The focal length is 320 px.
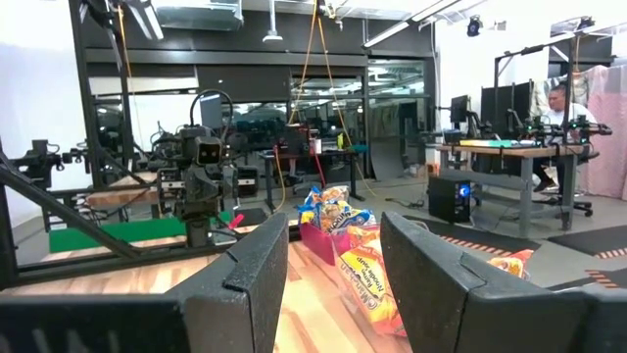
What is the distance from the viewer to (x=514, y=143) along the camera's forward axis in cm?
310.7

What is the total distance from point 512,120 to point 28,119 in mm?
4752

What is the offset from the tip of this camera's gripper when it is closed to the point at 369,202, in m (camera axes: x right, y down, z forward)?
(0.804, 0.362, 4.371)

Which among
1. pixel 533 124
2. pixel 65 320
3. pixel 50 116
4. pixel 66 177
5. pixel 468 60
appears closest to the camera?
pixel 65 320

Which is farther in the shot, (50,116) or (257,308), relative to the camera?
(50,116)

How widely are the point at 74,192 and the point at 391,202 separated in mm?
3626

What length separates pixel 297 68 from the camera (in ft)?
16.748

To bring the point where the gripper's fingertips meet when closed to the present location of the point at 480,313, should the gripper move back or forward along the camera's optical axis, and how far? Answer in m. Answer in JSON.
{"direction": "back", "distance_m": 0.054}

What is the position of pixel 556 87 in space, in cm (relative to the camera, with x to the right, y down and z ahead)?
(260.4, -92.6, 335.3)

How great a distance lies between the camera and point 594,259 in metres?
2.459

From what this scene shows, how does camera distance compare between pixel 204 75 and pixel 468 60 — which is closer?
pixel 204 75

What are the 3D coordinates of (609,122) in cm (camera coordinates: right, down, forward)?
(374.2, -66.5, 396.7)

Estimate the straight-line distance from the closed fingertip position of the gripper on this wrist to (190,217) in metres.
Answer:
0.666

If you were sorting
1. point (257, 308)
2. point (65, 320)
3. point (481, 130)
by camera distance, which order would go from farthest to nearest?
point (481, 130) → point (257, 308) → point (65, 320)

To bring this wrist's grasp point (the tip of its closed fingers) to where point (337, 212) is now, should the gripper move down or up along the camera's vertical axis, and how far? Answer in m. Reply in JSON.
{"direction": "down", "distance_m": 0.059}

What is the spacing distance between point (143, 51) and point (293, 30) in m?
2.216

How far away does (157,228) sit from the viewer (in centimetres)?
163.1

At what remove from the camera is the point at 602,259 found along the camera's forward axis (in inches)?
96.55

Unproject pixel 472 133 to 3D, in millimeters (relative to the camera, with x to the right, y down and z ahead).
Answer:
(1967, -504, 3884)

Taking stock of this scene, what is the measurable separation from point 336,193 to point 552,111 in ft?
12.134

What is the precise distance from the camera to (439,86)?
570.6 centimetres

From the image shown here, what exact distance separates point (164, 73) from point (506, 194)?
4.659m

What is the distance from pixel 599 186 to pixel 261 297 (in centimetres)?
550.3

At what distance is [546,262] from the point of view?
2450 millimetres

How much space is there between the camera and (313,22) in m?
5.029

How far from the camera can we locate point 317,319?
0.465 meters

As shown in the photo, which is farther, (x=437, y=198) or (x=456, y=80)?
(x=456, y=80)
